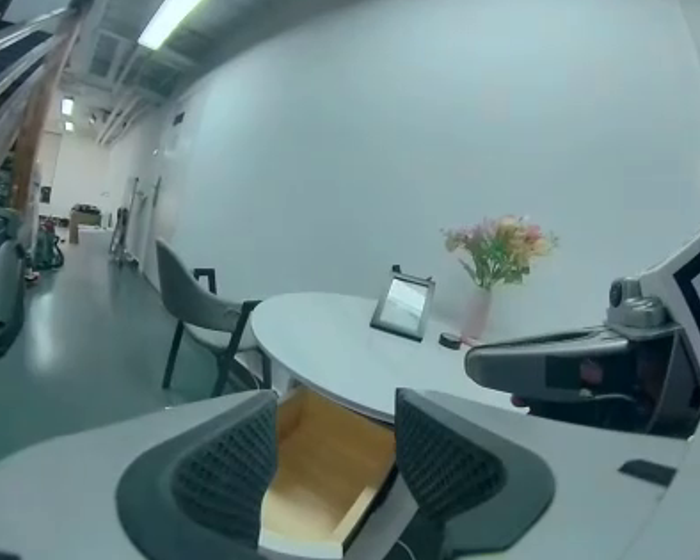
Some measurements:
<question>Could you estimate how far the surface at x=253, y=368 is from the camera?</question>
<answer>1.43 m.</answer>
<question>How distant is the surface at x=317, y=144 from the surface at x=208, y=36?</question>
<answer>2.27 m.</answer>
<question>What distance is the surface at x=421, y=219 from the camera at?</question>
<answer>0.89 m.</answer>
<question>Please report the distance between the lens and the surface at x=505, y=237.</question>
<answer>0.56 m.</answer>
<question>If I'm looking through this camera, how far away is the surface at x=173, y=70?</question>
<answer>2.23 m.</answer>
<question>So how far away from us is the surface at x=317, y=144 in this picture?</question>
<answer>1.16 m.</answer>
